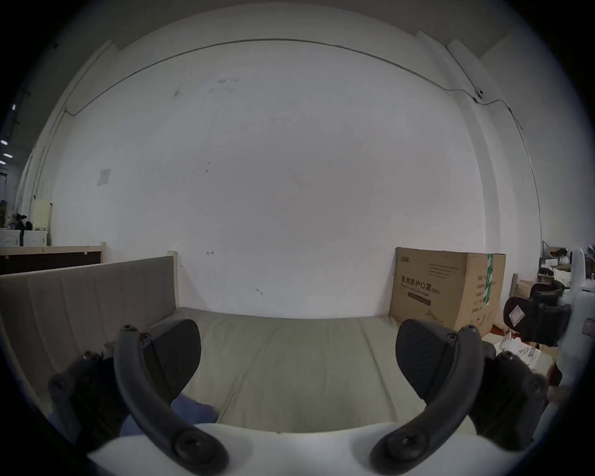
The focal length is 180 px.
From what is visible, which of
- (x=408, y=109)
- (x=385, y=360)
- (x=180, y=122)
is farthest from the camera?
(x=408, y=109)

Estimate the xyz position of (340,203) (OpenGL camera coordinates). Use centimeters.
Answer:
(27.3, 23.0, -109.8)

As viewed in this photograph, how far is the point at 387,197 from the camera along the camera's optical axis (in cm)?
112.2

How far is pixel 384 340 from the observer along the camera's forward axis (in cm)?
75.0

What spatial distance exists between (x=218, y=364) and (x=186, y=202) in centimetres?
99.5

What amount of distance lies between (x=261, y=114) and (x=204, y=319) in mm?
1434

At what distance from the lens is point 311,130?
42.83 inches

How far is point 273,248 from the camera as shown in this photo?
1064mm

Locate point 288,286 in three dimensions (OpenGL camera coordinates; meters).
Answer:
(-0.058, -0.298, -1.067)

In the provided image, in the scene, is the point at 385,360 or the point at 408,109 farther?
the point at 408,109

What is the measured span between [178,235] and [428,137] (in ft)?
7.24

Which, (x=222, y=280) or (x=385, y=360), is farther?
(x=222, y=280)

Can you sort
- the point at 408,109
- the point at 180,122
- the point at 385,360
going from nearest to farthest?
the point at 385,360 → the point at 180,122 → the point at 408,109

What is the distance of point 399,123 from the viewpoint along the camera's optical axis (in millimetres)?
1136

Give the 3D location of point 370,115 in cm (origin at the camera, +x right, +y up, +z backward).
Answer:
(58.2, 99.4, -112.0)

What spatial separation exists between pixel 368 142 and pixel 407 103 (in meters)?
0.80

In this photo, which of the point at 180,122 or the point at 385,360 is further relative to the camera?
the point at 180,122

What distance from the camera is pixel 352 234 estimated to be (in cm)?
110.2

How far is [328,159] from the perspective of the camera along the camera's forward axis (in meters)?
1.09

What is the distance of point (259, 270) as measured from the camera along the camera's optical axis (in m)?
1.05

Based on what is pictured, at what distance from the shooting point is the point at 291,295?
1067 millimetres

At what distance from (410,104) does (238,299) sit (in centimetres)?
224.8

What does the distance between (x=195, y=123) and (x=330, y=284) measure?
61.57 inches
